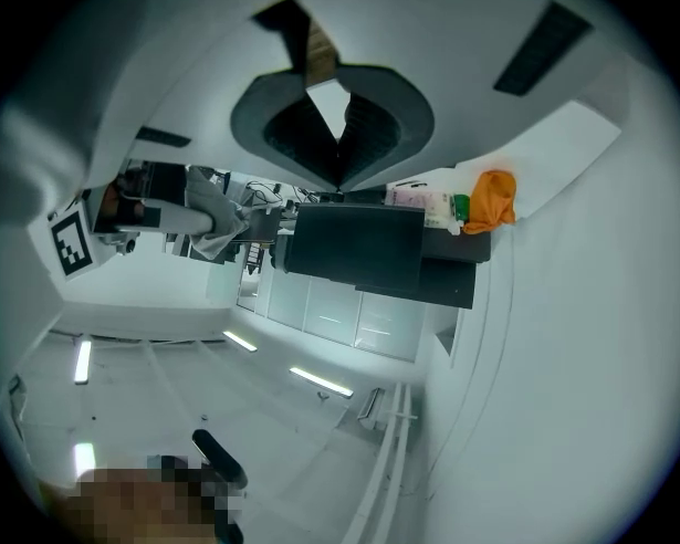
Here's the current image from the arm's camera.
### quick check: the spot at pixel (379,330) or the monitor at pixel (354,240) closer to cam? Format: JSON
{"result": "monitor at pixel (354,240)"}

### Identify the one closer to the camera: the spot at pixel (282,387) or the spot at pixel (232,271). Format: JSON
{"result": "spot at pixel (282,387)"}

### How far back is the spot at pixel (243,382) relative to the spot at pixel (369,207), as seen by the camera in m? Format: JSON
{"result_m": 2.1}

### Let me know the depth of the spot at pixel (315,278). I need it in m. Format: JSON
{"result_m": 3.7}

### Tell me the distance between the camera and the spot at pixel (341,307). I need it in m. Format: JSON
{"result_m": 3.3}

